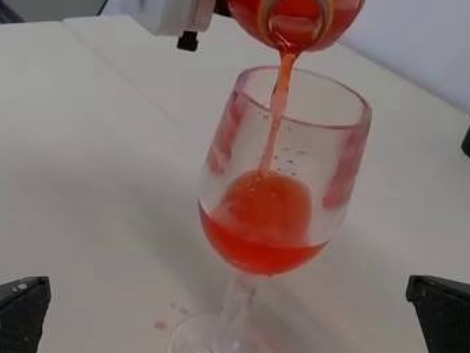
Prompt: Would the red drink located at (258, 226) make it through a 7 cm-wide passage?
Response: Yes.

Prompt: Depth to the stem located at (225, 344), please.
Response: It's 33.5 cm away.

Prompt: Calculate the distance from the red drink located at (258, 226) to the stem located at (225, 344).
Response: 11.9 cm

